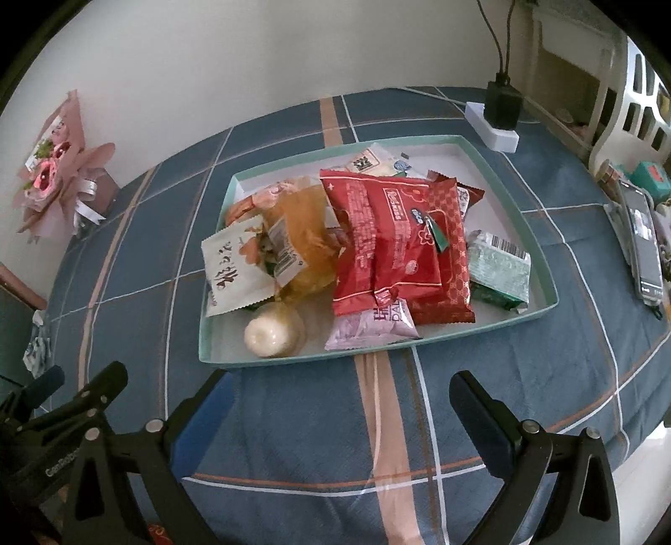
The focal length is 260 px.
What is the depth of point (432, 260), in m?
0.152
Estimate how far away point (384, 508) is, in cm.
13.3
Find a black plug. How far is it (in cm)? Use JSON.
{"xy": [497, 122], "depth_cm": 24.2}
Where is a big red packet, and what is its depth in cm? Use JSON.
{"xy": [386, 239], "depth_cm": 13.6}
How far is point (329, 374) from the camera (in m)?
0.187
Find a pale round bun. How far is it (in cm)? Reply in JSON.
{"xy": [275, 333], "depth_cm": 16.8}
